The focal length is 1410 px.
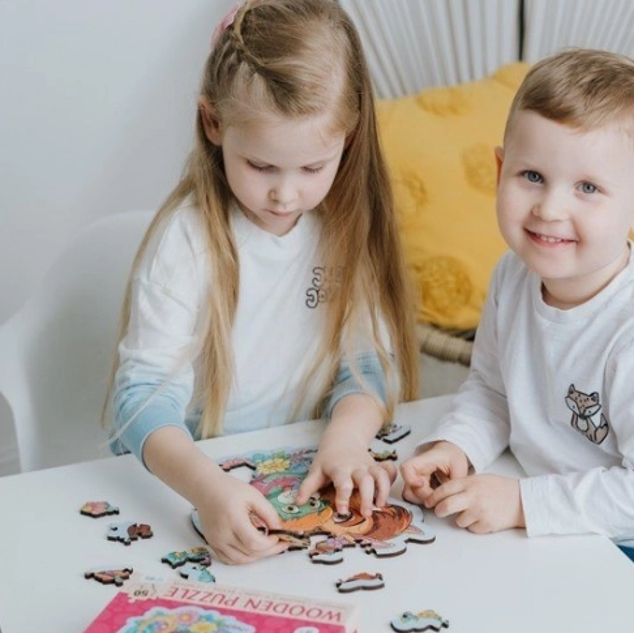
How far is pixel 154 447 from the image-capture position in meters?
1.45

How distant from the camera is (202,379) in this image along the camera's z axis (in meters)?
1.64

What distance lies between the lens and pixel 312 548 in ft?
4.21

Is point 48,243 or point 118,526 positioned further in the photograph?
point 48,243

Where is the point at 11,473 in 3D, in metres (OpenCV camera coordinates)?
(-0.55, 0.28, 2.57)

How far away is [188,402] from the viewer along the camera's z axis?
161 cm

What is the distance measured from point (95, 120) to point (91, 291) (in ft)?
2.03

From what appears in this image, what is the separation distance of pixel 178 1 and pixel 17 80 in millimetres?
313

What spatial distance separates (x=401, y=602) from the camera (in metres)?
1.20

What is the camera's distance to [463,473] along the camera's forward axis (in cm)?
141

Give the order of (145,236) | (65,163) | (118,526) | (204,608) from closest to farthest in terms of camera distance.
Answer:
(204,608) < (118,526) < (145,236) < (65,163)

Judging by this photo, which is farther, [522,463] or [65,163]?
[65,163]

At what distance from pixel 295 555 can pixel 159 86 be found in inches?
53.4

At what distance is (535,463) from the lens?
1430mm

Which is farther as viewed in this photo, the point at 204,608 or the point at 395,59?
the point at 395,59

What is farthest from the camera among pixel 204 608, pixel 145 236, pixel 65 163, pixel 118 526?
pixel 65 163

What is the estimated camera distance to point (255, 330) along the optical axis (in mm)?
1675

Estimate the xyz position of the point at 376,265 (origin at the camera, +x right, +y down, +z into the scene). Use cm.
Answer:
(7, -6, 165)

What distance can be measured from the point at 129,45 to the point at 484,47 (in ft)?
2.29

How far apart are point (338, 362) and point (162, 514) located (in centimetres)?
36

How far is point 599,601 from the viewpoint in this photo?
1.18 meters

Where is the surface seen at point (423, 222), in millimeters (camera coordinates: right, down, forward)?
(176, -156, 2331)

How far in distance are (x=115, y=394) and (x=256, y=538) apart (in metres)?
0.37
